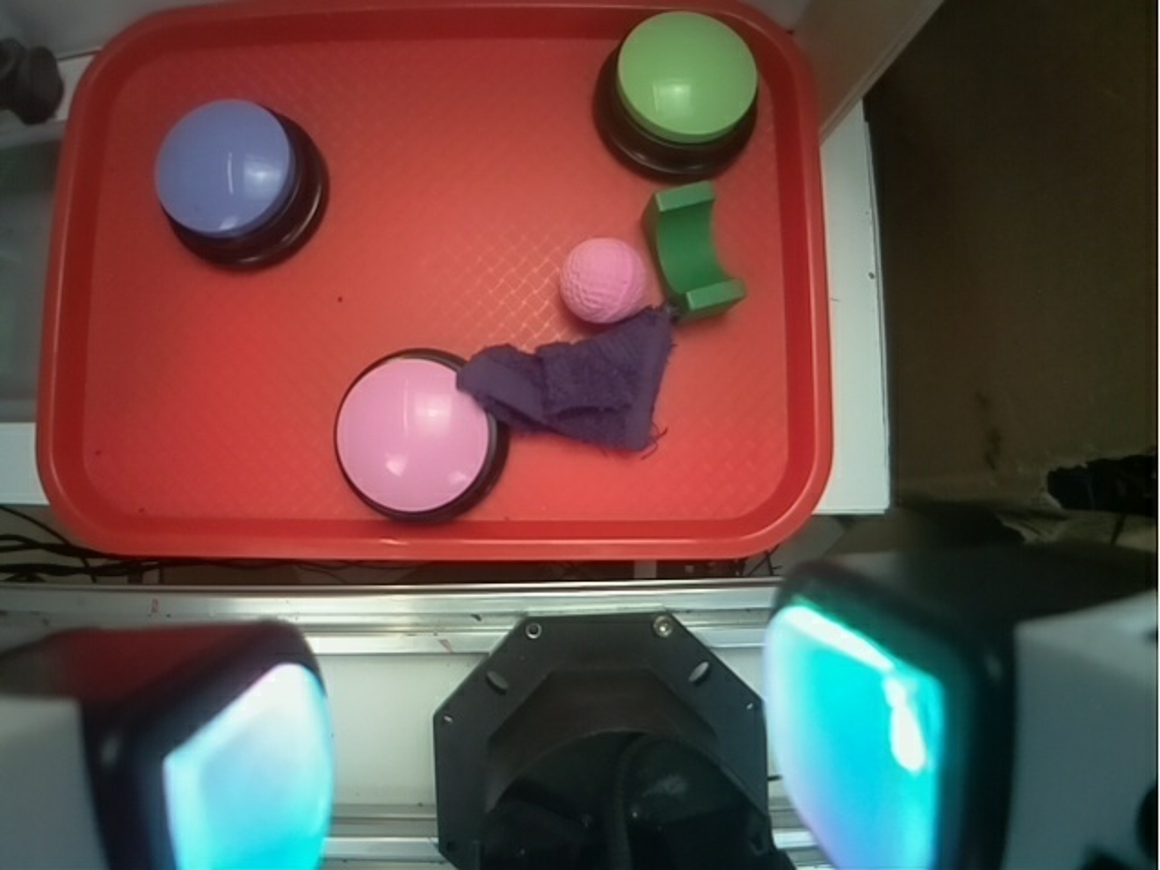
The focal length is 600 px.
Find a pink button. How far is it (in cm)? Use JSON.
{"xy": [417, 434], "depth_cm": 28.2}
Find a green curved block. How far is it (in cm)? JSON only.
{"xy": [693, 251], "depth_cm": 30.4}
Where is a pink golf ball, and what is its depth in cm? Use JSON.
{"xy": [606, 280], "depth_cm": 27.8}
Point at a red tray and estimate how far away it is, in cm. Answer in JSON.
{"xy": [417, 542], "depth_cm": 29.4}
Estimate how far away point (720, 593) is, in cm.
29.0
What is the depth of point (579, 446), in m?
0.308
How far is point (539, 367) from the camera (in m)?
0.284
